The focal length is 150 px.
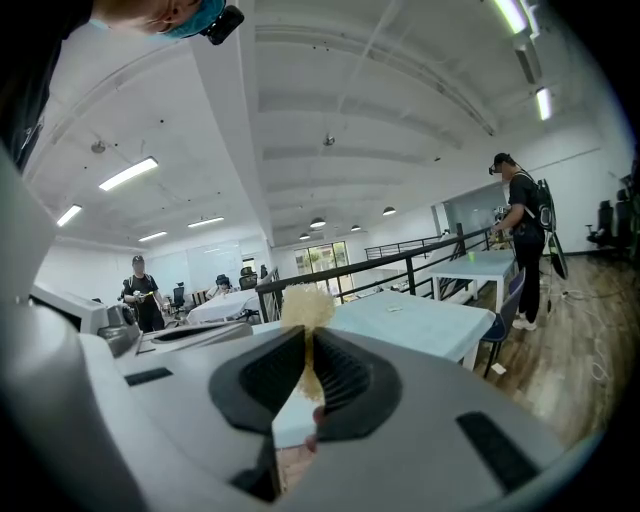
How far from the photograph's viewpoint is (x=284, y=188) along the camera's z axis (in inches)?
173.43

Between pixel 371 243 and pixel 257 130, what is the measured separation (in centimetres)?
575.6

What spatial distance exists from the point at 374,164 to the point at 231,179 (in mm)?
4094

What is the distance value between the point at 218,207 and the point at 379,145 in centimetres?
517.3

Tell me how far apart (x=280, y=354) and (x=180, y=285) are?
6362mm

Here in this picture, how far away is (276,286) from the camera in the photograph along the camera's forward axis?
115.2 cm

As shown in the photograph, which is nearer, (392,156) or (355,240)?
(392,156)

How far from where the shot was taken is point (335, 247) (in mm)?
6643

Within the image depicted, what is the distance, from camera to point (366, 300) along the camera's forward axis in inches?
42.13

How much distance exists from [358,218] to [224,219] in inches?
217.35

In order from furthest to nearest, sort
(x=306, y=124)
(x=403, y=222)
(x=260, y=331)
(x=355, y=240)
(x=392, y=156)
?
1. (x=355, y=240)
2. (x=403, y=222)
3. (x=392, y=156)
4. (x=306, y=124)
5. (x=260, y=331)

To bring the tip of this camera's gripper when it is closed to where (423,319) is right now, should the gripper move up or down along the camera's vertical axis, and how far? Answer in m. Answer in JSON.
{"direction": "down", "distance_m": 0.256}

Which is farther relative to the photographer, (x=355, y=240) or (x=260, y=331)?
(x=355, y=240)

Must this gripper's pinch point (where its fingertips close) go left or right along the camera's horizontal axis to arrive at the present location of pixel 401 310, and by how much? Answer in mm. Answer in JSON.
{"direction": "right", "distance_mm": 515}

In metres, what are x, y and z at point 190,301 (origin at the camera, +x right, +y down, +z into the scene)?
(-4.168, 1.562, 4.205)

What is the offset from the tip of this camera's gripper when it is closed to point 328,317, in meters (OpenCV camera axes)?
(0.019, -0.007, 0.001)

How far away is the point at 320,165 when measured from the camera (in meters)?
3.699

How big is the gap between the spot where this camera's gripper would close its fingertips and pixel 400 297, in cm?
107.1

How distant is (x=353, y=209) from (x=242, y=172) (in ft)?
18.957

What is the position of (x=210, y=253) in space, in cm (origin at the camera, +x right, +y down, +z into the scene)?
(-362.9, -7.9, 476.8)

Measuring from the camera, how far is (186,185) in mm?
2997

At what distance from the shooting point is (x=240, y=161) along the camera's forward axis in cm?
120.6

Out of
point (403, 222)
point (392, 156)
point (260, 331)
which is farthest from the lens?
point (403, 222)

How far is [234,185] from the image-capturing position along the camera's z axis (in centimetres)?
377.0

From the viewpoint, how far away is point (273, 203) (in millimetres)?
5128

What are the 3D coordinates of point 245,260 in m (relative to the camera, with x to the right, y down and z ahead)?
(-2.445, 0.174, 5.215)

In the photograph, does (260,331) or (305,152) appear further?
(305,152)
